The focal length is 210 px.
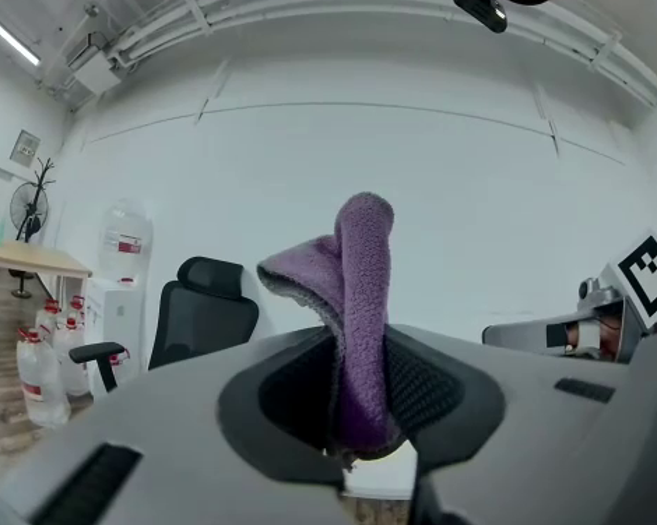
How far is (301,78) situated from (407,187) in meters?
1.067

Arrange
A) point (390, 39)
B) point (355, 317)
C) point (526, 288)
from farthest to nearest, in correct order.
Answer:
point (390, 39) > point (526, 288) > point (355, 317)

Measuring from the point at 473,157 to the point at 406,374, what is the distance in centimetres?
121.4

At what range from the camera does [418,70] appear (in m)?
0.948

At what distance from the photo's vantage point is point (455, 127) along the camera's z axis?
88.2cm

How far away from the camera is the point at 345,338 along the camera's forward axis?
0.102 meters

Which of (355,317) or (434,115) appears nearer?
(355,317)

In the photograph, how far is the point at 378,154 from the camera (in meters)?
0.961

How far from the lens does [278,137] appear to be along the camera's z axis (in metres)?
1.080

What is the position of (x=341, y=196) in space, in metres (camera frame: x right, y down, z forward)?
(0.061, -0.322, 0.984)

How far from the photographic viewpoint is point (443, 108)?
0.898 meters

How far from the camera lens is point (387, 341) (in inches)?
3.85

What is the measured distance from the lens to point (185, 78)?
133.5 centimetres

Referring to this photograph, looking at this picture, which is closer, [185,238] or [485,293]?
[485,293]

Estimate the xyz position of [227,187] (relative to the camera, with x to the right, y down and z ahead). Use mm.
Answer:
(-594, -412, 1118)

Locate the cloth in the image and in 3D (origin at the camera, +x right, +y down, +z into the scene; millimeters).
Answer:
(361, 300), at (16, 19, 101)

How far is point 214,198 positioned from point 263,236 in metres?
0.418

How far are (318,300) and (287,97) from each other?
4.870 ft
